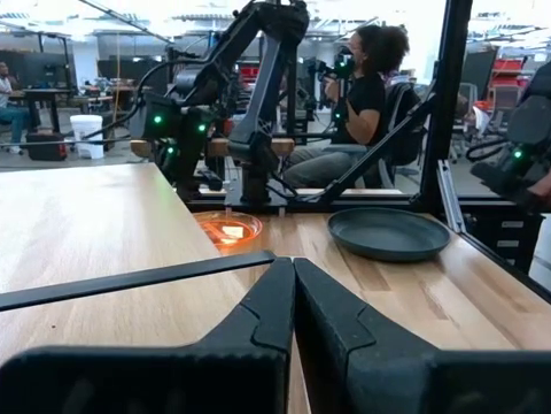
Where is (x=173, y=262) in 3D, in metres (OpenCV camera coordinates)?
(-0.064, 0.035, 0.230)

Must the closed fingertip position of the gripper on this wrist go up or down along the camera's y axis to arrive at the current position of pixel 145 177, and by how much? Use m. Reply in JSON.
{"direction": "up", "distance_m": 0.055}

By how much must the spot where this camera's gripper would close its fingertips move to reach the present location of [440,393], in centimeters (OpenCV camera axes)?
(1.0, -0.2, -7.3)

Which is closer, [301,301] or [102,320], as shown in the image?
[301,301]

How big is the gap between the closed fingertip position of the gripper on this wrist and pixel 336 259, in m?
0.483

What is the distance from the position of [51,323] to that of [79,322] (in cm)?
1.3

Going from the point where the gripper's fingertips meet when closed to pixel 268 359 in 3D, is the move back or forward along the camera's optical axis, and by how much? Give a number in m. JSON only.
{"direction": "back", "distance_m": 0.075}

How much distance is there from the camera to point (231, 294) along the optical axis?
0.637ft

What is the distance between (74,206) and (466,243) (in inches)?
23.83

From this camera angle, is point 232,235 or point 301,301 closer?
point 301,301

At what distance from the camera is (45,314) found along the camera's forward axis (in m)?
0.174

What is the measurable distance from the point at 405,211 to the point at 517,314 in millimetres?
360

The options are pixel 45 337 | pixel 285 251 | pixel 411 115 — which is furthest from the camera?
pixel 411 115

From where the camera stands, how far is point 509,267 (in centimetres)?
56.0

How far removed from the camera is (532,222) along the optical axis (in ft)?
2.556

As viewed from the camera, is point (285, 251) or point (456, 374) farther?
point (285, 251)

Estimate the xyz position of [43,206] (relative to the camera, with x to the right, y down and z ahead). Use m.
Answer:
(-0.209, -0.001, 0.324)

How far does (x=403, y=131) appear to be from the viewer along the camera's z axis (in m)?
0.738

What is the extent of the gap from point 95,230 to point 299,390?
215mm

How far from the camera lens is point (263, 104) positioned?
0.723 metres

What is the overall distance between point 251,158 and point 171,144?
164 millimetres

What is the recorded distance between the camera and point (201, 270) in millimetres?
214

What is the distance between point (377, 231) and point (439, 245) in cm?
11.2

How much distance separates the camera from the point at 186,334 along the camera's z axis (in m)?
0.164

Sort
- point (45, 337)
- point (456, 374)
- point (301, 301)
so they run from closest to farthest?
1. point (456, 374)
2. point (301, 301)
3. point (45, 337)

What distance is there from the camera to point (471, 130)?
5.165 meters

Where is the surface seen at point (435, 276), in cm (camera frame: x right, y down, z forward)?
(22.6, 9.8, 53.3)
